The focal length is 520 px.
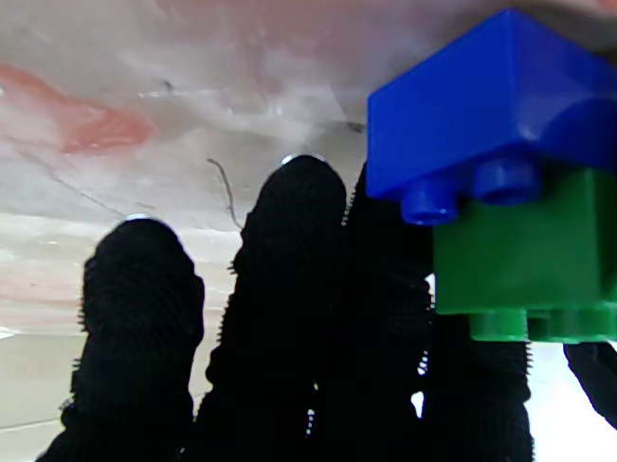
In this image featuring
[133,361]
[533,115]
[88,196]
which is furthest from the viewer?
[88,196]

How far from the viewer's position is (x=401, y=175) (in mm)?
84

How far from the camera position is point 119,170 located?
12.7cm

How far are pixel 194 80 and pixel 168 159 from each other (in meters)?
0.03

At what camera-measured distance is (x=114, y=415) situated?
0.307 ft

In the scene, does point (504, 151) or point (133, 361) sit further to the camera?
point (133, 361)

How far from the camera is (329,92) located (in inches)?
3.73

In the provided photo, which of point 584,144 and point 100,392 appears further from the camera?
point 100,392

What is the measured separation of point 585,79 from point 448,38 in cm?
2.1

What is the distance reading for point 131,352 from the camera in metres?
0.09

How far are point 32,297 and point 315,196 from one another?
230mm

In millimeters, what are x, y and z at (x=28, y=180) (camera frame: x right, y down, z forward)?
(-69, -13, 133)

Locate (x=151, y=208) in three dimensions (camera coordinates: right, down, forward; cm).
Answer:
(-4.5, -0.6, 15.3)

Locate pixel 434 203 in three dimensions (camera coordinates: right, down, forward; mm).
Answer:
(20, -5, 83)

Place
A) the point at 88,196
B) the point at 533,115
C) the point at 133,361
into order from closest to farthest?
1. the point at 533,115
2. the point at 133,361
3. the point at 88,196

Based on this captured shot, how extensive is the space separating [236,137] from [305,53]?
0.104 feet

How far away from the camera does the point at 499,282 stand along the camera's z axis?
8.5cm

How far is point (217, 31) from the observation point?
0.262ft

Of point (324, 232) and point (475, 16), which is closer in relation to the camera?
point (475, 16)

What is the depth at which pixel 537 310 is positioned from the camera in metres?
0.09

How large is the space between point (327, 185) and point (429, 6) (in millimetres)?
36

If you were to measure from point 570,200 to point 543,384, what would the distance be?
2.044 ft

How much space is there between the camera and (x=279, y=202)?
0.312 ft
